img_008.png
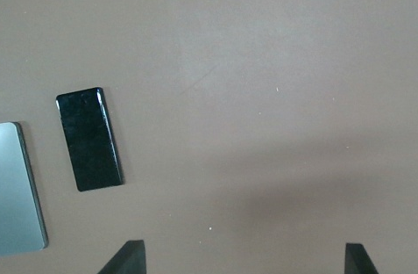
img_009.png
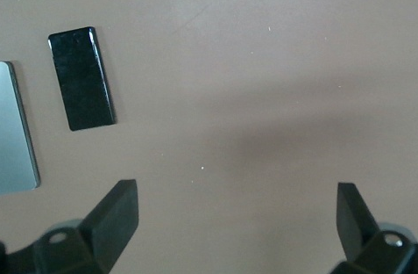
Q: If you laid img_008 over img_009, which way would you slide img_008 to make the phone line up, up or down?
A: up
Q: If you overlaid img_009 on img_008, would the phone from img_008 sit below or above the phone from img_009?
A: below
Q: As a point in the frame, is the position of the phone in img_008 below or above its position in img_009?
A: below
